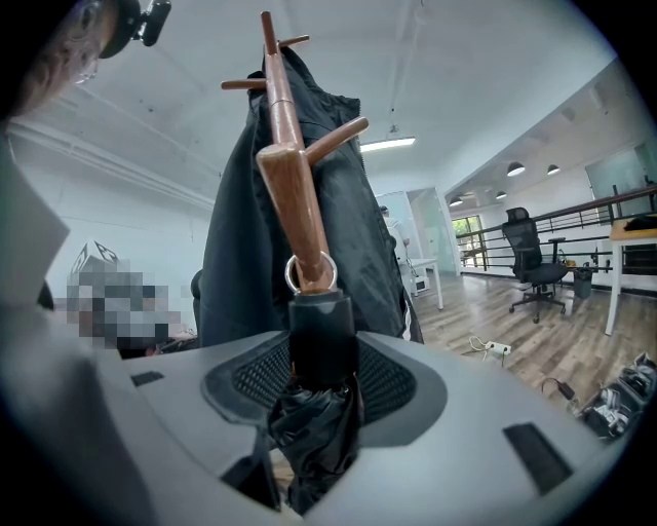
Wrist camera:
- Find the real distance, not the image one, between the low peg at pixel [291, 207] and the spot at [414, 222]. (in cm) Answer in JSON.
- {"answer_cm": 405.7}
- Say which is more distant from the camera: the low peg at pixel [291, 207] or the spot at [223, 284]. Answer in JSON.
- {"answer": "spot at [223, 284]"}
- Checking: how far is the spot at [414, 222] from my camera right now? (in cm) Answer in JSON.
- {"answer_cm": 342.4}
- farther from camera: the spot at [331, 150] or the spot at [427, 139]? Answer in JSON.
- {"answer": "spot at [427, 139]"}
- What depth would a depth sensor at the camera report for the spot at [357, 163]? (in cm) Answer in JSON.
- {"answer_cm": 19.1}
